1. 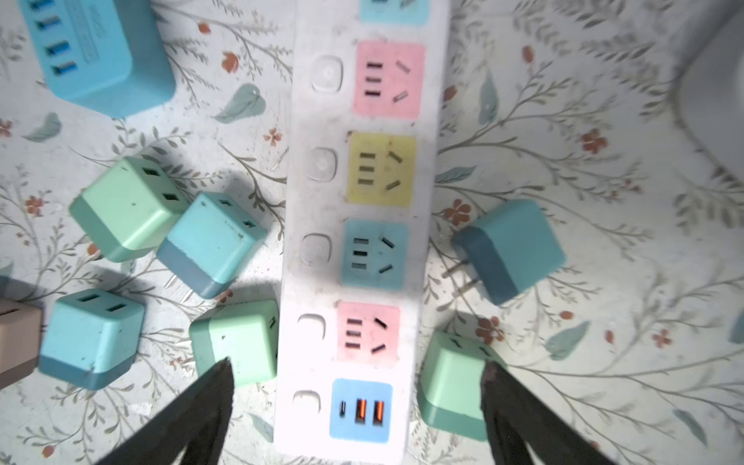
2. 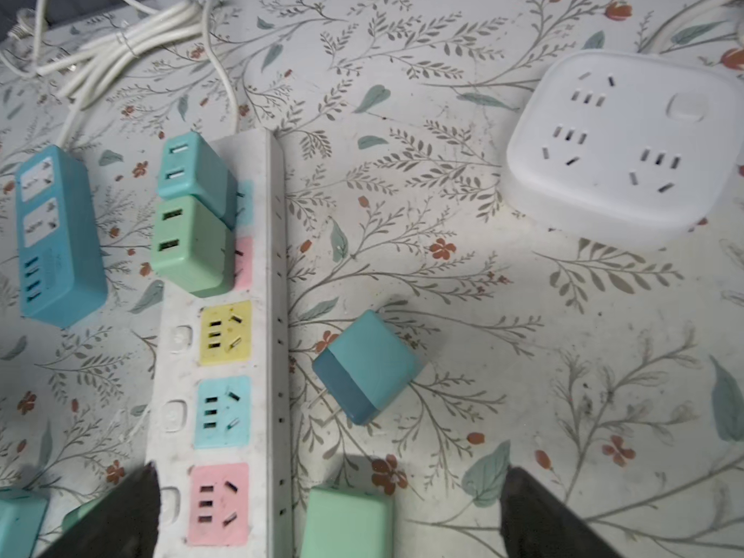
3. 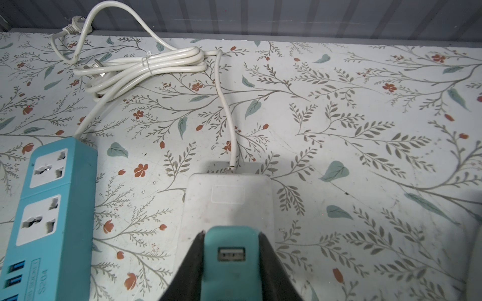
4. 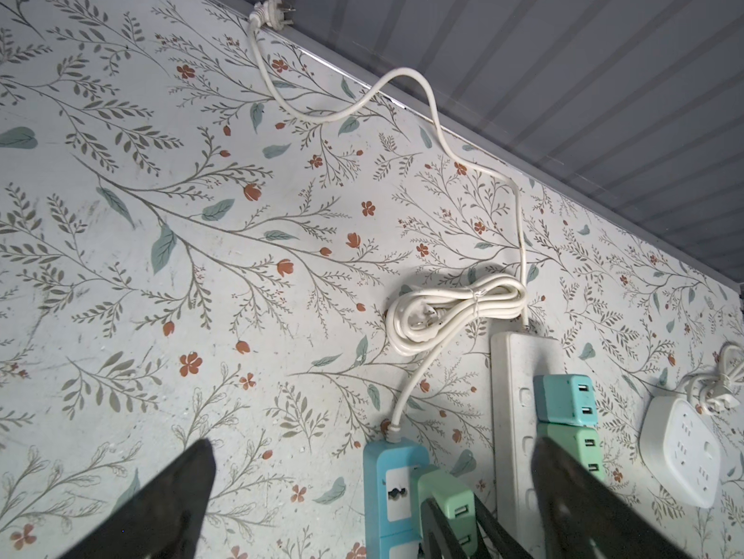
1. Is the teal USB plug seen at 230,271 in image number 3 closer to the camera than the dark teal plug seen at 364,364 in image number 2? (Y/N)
Y
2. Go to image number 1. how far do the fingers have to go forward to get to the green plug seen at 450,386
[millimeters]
About 32 mm
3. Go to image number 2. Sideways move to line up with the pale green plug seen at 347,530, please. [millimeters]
Right by 10 mm
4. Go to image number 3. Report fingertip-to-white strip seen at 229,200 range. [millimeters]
About 53 mm
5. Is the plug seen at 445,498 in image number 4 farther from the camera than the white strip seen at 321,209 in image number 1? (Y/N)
Y
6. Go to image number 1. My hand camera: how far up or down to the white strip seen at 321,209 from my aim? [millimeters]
Up by 33 mm
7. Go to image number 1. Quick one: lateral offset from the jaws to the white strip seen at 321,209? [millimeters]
Left by 17 mm
